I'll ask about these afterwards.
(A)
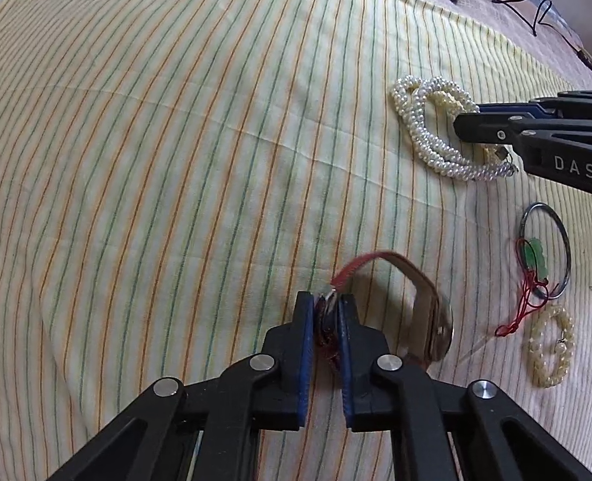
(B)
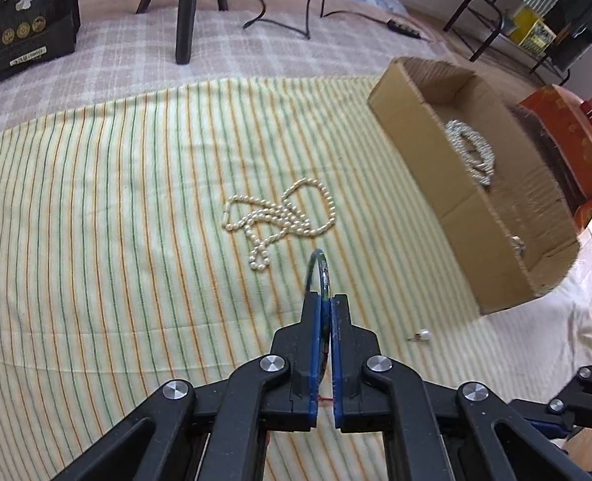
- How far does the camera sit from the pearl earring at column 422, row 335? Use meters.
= 0.208
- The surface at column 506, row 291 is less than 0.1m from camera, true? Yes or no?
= no
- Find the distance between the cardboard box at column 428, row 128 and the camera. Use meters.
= 0.232
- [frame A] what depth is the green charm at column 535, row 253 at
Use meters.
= 0.159
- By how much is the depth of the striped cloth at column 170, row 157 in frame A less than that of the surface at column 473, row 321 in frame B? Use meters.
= 0.102
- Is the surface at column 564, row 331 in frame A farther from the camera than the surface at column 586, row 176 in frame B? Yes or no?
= no
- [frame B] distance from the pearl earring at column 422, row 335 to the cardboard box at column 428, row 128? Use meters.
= 0.168
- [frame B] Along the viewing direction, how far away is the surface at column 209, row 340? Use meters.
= 0.171
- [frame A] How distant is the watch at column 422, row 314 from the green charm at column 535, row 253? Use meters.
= 0.107
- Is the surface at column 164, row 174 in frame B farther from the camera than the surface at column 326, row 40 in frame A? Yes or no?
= yes
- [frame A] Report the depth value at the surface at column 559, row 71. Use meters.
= 0.255
